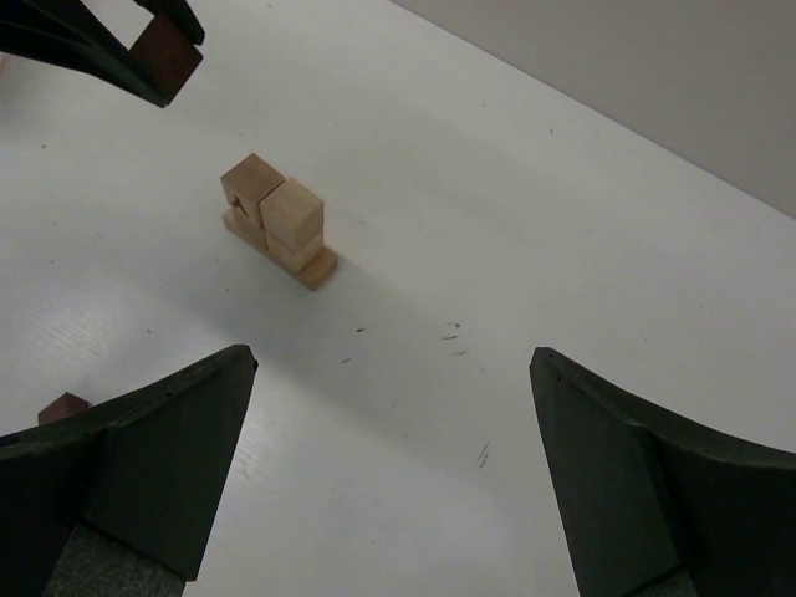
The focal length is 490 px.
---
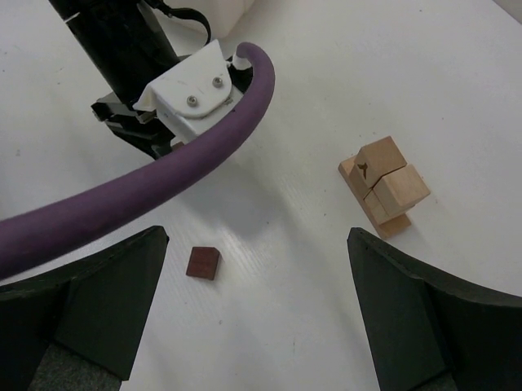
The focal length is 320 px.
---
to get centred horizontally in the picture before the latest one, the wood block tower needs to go right.
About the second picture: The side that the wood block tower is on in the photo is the right.
